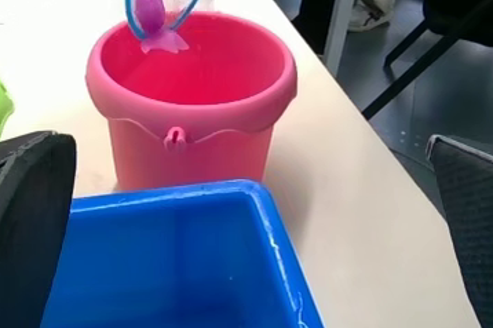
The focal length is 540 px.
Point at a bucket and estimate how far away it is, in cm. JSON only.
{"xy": [193, 113], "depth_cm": 23.7}
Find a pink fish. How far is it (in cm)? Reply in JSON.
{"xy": [150, 14], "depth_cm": 29.8}
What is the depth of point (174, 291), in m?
0.230
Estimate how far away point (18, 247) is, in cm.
7.1
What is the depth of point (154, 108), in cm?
23.7
